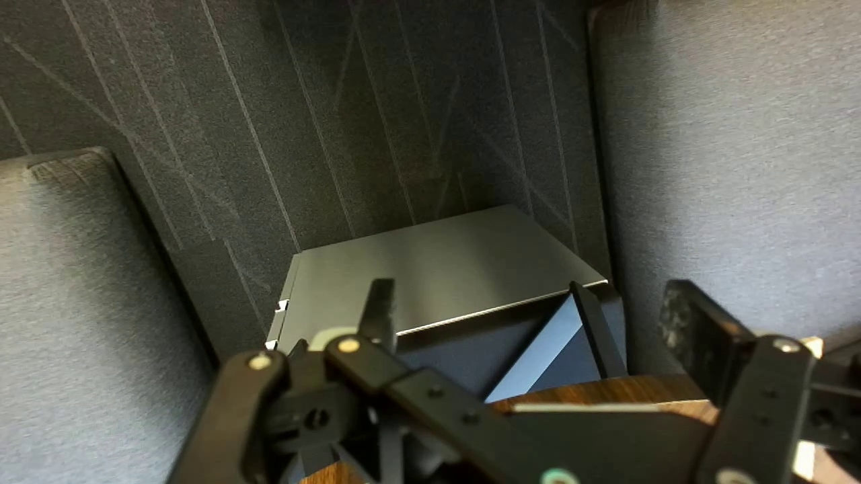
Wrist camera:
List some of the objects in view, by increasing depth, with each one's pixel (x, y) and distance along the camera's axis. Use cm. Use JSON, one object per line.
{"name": "gray upholstered chair", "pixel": [105, 374], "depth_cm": 88.1}
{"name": "gray upholstered chair", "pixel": [730, 132], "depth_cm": 88.5}

